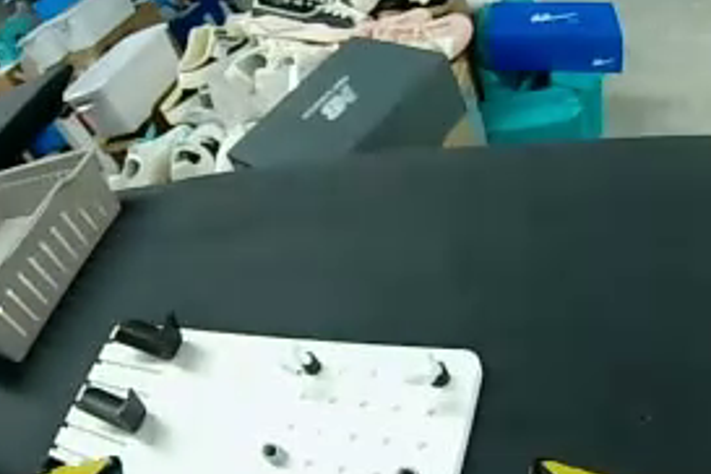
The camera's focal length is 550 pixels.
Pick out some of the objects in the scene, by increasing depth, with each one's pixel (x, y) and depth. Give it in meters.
black plastic peg: [126, 412], 0.328 m
black plastic peg: [162, 342], 0.365 m
dark gray shoebox: [373, 95], 0.785 m
white shoe: [199, 147], 0.978 m
blue shoebox: [519, 35], 1.133 m

